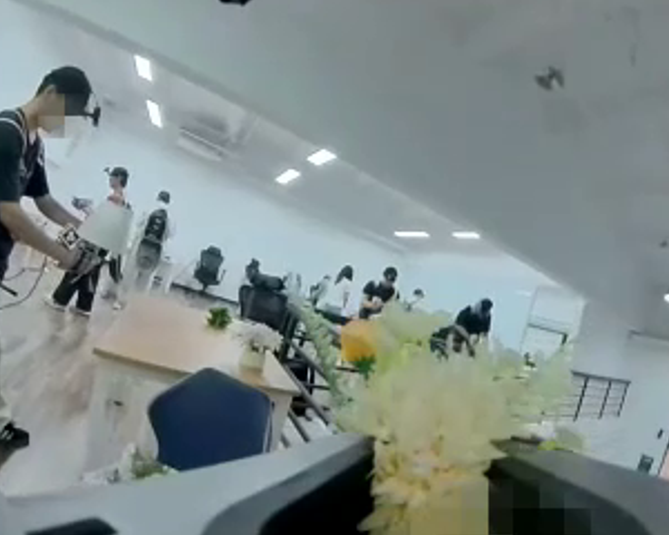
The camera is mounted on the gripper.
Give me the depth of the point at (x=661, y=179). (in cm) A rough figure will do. 252 cm, roughly.
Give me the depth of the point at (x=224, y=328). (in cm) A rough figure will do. 210 cm, roughly.
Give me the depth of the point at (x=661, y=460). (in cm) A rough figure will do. 394 cm, roughly.
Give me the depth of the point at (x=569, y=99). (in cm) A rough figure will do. 239 cm, roughly.
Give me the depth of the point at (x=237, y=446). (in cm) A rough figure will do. 101 cm, roughly.
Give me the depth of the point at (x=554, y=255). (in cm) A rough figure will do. 341 cm, roughly.
